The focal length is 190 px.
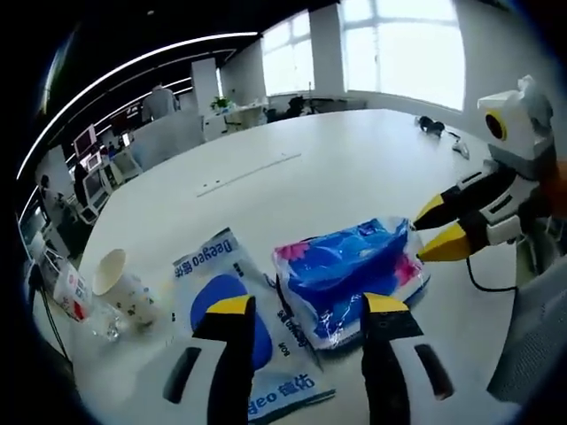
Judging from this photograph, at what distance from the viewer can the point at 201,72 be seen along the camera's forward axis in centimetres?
346.0

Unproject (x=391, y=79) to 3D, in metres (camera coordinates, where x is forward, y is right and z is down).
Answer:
(1.673, 1.131, -1.741)

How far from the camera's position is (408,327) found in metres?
0.07

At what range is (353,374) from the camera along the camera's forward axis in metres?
0.11

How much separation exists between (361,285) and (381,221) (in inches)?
3.55

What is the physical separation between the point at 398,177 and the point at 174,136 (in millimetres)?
1204

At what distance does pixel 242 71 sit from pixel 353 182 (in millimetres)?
5497

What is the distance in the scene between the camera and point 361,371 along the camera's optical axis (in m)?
0.12

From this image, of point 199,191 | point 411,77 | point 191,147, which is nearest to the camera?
point 199,191

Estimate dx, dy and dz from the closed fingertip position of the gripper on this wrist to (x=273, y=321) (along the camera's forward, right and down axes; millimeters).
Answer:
(32, -24, 47)

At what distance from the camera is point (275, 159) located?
1.584 feet

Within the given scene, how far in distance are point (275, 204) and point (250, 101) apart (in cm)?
511.8

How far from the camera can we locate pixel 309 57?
7.701ft

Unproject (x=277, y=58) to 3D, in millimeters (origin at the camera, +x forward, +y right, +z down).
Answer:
(2818, -484, -3285)

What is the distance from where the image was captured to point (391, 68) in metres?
1.57

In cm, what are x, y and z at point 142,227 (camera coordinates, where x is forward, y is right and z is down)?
(30.7, -35.5, 2.1)

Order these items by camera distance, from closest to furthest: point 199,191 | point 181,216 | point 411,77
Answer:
point 181,216 < point 199,191 < point 411,77

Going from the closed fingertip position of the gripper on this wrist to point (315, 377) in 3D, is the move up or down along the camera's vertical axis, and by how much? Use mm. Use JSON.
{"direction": "down", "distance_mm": 77}

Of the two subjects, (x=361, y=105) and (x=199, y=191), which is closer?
(x=199, y=191)

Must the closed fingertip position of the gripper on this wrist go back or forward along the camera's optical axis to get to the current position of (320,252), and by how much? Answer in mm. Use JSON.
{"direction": "forward", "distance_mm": 54}

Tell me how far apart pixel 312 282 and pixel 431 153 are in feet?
2.05

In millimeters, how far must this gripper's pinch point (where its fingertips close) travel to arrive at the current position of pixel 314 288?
15

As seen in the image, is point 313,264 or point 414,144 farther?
point 414,144

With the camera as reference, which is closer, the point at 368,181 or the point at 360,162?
the point at 368,181

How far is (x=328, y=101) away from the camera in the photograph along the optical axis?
2233 millimetres

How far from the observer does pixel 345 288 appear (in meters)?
0.14

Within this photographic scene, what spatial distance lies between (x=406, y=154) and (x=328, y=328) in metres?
0.54
